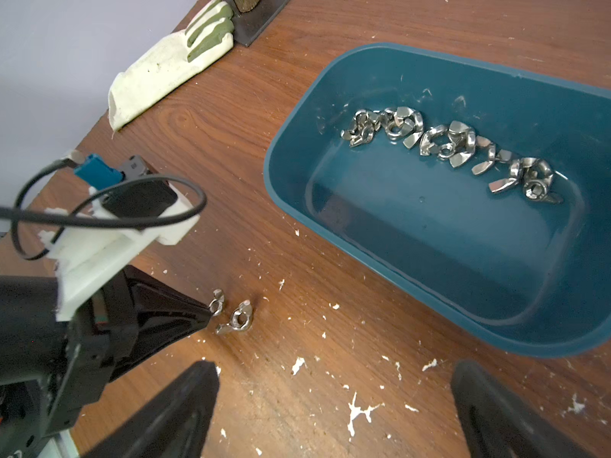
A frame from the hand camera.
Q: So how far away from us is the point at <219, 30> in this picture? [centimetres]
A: That's 44 centimetres.
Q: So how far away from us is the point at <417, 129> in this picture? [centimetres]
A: That's 24 centimetres.
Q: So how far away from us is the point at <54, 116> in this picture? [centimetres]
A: That's 49 centimetres.
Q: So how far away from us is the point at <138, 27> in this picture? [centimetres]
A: That's 52 centimetres.
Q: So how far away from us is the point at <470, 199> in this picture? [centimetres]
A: That's 21 centimetres.
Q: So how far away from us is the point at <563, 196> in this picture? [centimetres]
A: That's 19 centimetres.
